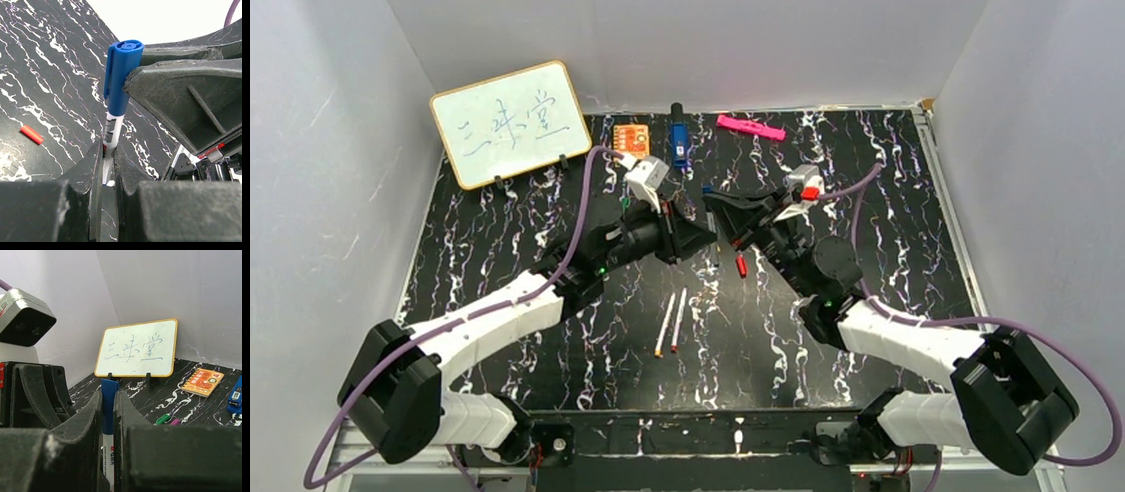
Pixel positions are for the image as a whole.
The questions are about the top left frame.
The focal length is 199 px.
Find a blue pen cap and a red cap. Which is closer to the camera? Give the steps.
Blue pen cap: at (119, 75), depth ≈ 9.1 cm
Red cap: at (32, 134), depth ≈ 33.8 cm
Depths: 9.1 < 33.8
Answer: blue pen cap
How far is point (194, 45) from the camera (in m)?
0.109
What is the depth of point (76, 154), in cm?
38.3
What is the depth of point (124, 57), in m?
0.083
